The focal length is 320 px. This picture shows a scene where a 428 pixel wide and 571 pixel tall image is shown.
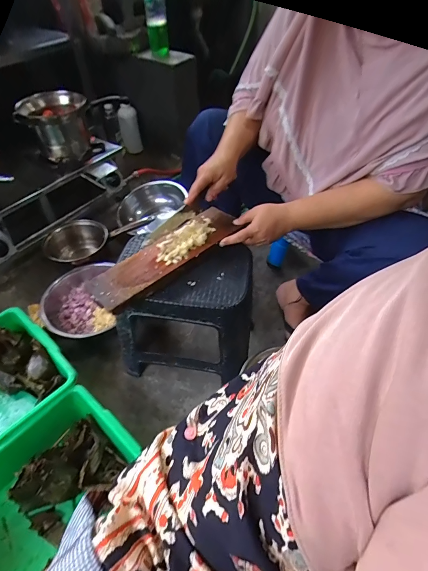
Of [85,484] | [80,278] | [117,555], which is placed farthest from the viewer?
[80,278]

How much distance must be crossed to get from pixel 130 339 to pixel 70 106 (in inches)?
34.16

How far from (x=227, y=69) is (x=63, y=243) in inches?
58.42

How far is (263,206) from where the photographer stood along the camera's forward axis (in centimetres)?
65.9

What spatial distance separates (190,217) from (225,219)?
75 mm

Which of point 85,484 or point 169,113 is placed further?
point 169,113

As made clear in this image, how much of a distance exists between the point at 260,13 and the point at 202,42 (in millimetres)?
362

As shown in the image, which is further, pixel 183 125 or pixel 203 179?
pixel 183 125

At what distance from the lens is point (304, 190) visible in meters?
0.730

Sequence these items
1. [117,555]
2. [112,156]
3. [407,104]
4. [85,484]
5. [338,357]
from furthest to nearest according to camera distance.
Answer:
[112,156], [85,484], [407,104], [117,555], [338,357]

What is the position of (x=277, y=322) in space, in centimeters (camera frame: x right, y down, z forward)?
(18.0, 10.5, 90.5)

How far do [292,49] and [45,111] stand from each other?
2.946 feet

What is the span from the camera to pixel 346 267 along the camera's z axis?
2.201ft

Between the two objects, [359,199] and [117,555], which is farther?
[359,199]

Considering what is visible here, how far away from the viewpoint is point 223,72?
73.34 inches

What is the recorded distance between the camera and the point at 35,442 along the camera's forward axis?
0.684m

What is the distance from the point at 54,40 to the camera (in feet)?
3.948

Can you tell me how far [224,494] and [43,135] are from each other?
3.863 feet

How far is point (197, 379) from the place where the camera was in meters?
0.795

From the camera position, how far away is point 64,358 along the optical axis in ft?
2.329

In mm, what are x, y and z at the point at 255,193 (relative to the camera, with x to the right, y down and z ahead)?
(114, -252, 880)

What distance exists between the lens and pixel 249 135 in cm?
71.9

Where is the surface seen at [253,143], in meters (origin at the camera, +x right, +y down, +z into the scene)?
(0.091, -0.325, 0.736)
